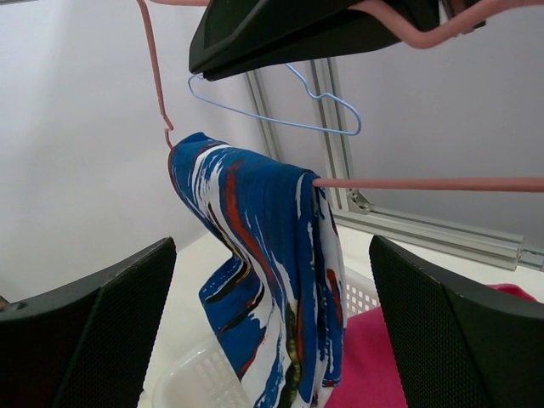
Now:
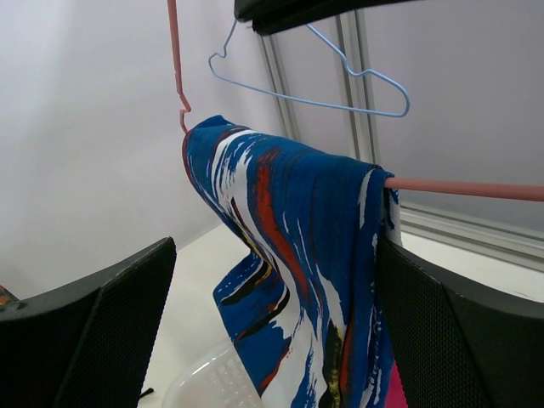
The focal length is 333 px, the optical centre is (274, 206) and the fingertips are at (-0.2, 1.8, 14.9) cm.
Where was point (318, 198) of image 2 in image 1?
[268, 196]
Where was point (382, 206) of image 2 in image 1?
[315, 201]
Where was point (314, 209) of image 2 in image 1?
[266, 206]
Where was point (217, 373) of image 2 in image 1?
[203, 365]
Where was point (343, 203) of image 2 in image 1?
[285, 200]
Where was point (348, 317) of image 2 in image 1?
[297, 293]
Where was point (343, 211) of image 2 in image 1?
[285, 206]
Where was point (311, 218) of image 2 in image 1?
[264, 214]
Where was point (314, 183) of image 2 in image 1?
[265, 185]
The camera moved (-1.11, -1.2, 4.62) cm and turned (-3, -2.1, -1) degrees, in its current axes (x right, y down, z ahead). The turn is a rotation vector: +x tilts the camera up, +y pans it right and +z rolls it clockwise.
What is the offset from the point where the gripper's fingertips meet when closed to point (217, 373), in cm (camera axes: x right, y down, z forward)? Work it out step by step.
Match in image 1: (203, 365)
Lens distortion: small
Without the rotation = (203, 365) rotated by (3, 2.1, 1) degrees = (215, 342)
Parallax in y = 342 - 373 = -31 px
Pixels from centre = 342 - 206 = 136 px
Depth = (focal length × move down - pixels from centre × move ahead) / parallax = (333 × (-1.2) - 136 × 4.62) / (-31) = (-399.6 - 628.32) / (-31) = -1027.92 / (-31) = 33.2 cm
Right of the camera ≈ -5.8 cm
Down from the camera ≈ 16.8 cm
Offset = (right, down, depth) - fingertips = (-5.8, 16.8, 33.2) - (-0.2, 1.8, 14.9) = (-5.6, 15.0, 18.3) cm
Between the fingers? no
